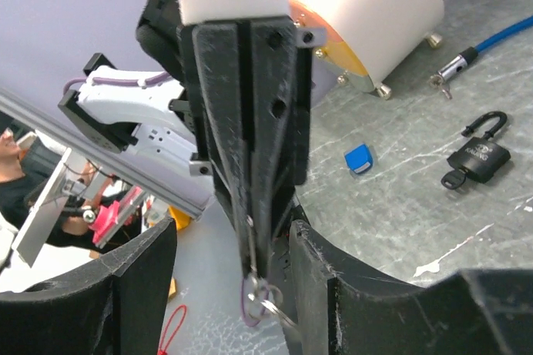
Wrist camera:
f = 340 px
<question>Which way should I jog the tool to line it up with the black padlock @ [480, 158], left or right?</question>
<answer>Right for the black padlock @ [480, 158].</answer>
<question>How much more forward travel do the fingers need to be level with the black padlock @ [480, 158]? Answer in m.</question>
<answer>About 0.223 metres along the axis.</answer>
